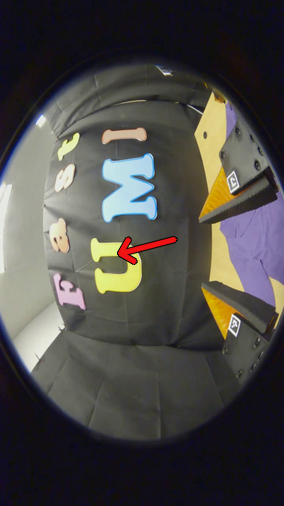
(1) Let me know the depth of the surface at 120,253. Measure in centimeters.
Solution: 71.4
